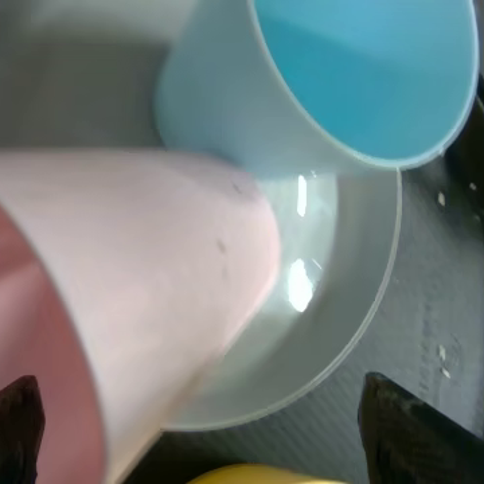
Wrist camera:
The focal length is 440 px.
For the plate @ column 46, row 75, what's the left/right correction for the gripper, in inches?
left by 2.1
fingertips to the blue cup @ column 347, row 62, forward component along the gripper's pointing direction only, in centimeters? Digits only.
8.7
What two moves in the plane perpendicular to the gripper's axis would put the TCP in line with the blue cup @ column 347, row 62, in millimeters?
right by 49 / up by 62
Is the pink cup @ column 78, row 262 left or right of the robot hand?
left
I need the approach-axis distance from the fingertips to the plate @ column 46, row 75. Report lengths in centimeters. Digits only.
9.2
